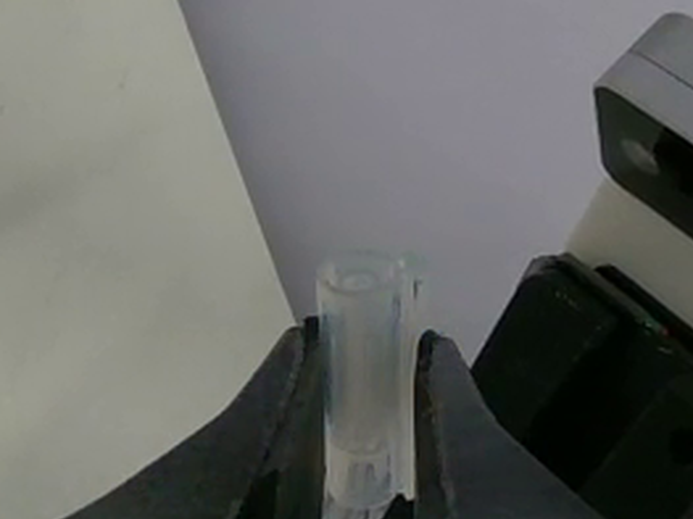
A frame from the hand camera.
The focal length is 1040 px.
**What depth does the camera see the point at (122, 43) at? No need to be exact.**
680 millimeters.

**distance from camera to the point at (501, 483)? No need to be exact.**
90 millimeters.

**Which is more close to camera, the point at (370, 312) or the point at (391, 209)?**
The point at (370, 312).

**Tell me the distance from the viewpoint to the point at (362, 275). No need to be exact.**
140 millimeters.

